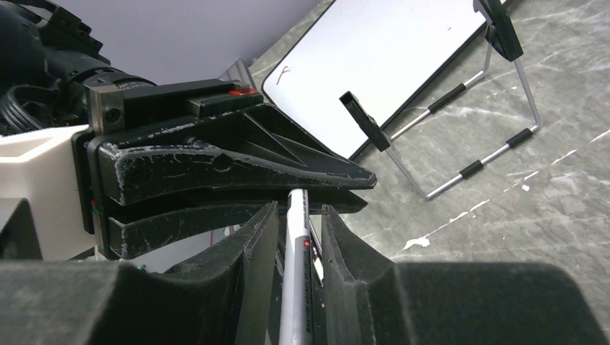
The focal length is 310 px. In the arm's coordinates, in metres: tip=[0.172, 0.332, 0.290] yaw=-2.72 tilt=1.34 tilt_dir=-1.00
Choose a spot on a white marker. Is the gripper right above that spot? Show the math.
White marker: at (297, 211)
Where the gripper would land: (298, 210)
Error right in the image ≈ 0.005 m
Error up in the image ≈ -0.003 m
Image right, in the arm's axes = (cos(yaw), sin(yaw)) = (cos(-2.72), sin(-2.72)) = (-0.912, -0.409)
Image up, in the arm's axes = (-sin(yaw), cos(yaw)) = (0.409, -0.912)
Move = error right × image right + error up × image up = 0.005 × (-0.912, -0.409) + (-0.003) × (0.409, -0.912) = (-0.006, 0.001) m
New position = tip + move = (0.172, 0.332) + (-0.006, 0.001) = (0.166, 0.333) m
Distance to move = √((-0.006)² + 0.001²) = 0.006 m
Lined up (within 0.02 m)? 0.006 < 0.02, so yes
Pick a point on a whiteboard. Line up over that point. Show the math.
Whiteboard: at (375, 47)
Where the gripper would land: (298, 210)
Error right in the image ≈ -0.034 m (measured parallel to the ground, though from here the point appears right of the landing spot)
Error up in the image ≈ 0.357 m
Image right, in the arm's axes = (cos(yaw), sin(yaw)) = (cos(-2.72), sin(-2.72)) = (-0.912, -0.409)
Image up, in the arm's axes = (-sin(yaw), cos(yaw)) = (0.409, -0.912)
Move = error right × image right + error up × image up = -0.034 × (-0.912, -0.409) + 0.357 × (0.409, -0.912) = (0.177, -0.312) m
New position = tip + move = (0.172, 0.332) + (0.177, -0.312) = (0.349, 0.020) m
Distance to move = √(0.177² + (-0.312)²) = 0.359 m
Lined up already (within 0.02 m)? 0.359 ≥ 0.02, so no
